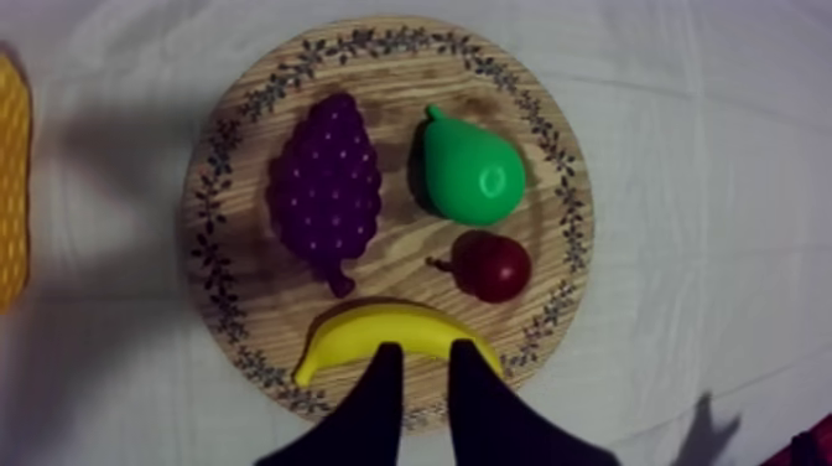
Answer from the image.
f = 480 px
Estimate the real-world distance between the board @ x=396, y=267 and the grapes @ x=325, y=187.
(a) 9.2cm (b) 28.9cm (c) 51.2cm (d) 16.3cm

(a)

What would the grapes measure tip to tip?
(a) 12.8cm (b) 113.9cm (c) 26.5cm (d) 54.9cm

(a)

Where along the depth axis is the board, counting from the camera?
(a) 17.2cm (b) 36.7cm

(b)

